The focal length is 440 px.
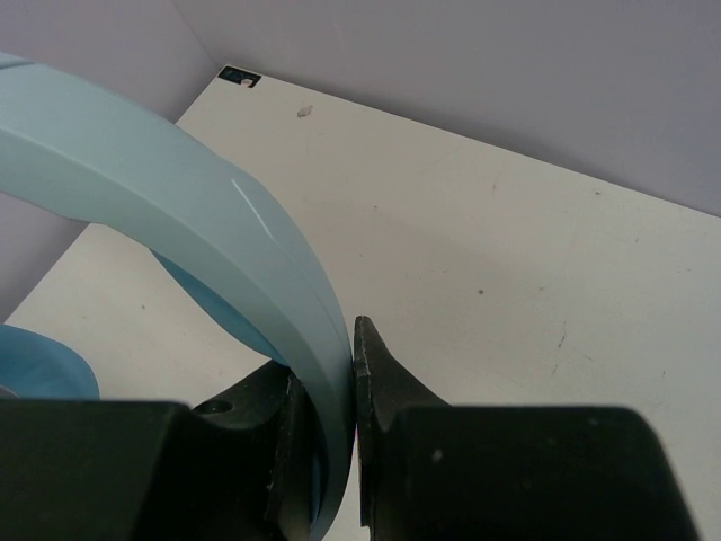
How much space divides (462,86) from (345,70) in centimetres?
22.4

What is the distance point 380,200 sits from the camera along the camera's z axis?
0.678 m

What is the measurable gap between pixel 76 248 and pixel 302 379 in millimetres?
910

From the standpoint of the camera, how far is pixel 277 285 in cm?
8.3

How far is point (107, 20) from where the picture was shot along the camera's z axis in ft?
2.484

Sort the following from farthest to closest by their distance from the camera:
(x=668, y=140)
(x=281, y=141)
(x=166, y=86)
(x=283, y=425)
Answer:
1. (x=166, y=86)
2. (x=281, y=141)
3. (x=668, y=140)
4. (x=283, y=425)

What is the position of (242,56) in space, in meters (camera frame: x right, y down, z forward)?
(-0.238, -0.444, 0.883)

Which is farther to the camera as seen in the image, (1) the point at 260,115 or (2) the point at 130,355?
(1) the point at 260,115

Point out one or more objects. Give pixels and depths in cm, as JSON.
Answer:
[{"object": "headband", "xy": [193, 215], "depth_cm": 7.1}]

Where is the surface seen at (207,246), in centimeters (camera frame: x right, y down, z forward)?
(-2.5, -0.5, 7.1)

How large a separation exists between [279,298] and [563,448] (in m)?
0.059

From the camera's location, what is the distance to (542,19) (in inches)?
18.15

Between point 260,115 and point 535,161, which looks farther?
point 260,115

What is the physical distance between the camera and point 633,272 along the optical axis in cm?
52.7

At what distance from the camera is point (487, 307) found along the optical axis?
56.0 cm

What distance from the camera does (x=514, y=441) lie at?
0.033 m

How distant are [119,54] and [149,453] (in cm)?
96.6

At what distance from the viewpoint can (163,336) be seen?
68.3 centimetres
